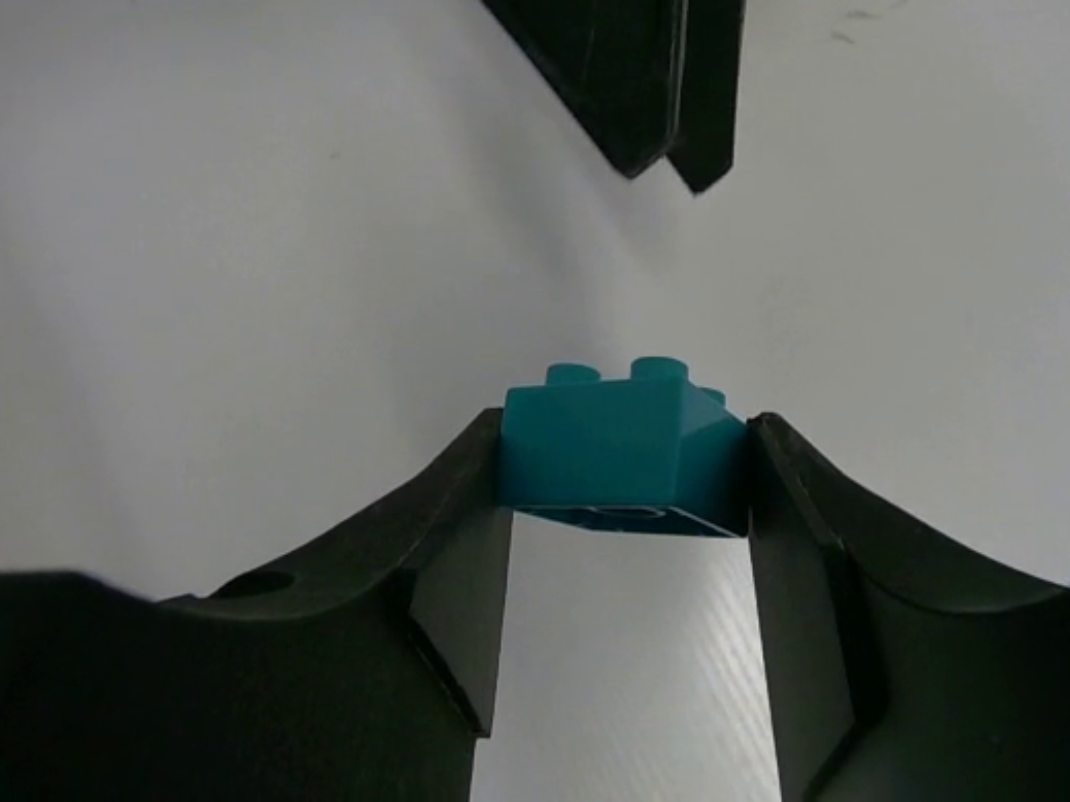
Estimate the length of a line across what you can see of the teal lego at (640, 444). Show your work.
Real size ~ 4.0 cm
Opposite edges: (502, 439), (746, 449)
Apparent size = sqrt((746 - 502)**2 + (449 - 439)**2) = 244 px
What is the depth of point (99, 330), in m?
0.373
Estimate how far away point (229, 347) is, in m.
0.371
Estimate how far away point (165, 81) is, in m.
0.407
